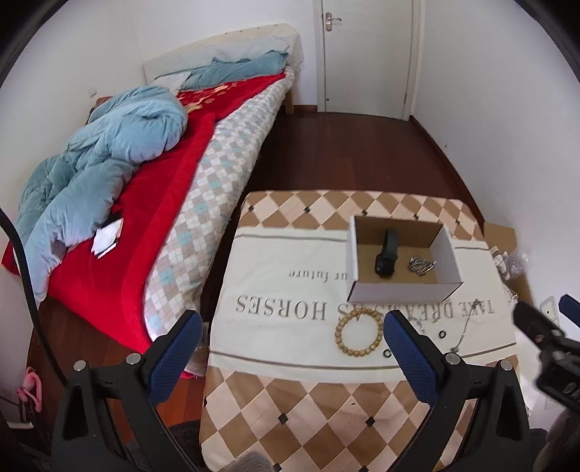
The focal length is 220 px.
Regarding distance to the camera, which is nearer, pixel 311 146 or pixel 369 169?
pixel 369 169

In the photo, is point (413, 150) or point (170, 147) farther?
point (413, 150)

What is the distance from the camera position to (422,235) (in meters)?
0.36

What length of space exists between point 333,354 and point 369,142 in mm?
1624

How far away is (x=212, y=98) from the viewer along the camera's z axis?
1.04 metres

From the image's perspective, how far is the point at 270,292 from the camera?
357mm

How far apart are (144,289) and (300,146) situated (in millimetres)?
1424

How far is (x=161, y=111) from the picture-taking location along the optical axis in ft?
1.72

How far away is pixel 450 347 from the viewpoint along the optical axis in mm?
268

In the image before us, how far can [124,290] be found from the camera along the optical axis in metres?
0.31

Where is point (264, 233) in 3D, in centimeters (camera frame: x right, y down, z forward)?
(-5.4, -2.5, 43.2)

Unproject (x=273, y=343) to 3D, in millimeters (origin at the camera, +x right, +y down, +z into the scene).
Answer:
(-27, 143, 306)

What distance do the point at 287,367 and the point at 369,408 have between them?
0.441 feet

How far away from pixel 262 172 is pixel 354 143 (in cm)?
74.4

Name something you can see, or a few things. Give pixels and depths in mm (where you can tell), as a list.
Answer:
- silver chain bracelet (421, 266)
- gold bead bracelet (359, 336)
- white cardboard box (395, 293): 297 mm
- black watch (387, 253): 331 mm
- bed (152, 203): 437 mm

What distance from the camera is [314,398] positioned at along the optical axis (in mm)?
253

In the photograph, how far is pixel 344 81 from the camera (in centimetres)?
160.3

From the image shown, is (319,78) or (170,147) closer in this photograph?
(170,147)
